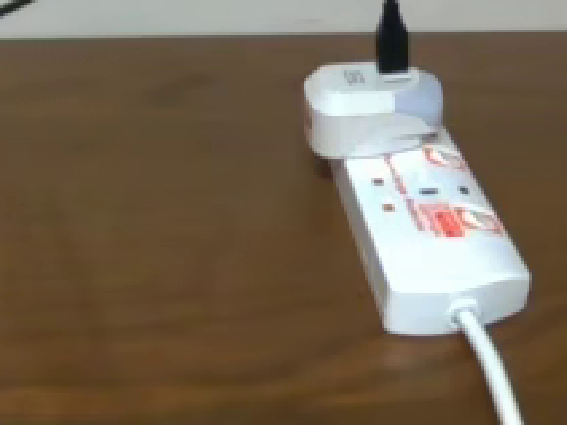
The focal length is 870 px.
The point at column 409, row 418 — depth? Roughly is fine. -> 32 cm
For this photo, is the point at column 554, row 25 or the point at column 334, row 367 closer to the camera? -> The point at column 334, row 367
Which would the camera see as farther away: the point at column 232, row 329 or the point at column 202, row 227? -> The point at column 202, row 227
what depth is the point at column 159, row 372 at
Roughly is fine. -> 34 cm
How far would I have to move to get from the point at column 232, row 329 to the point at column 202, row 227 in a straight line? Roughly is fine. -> 7 cm
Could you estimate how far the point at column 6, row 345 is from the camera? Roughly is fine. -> 35 cm
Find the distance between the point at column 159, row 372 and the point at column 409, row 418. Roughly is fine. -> 10 cm
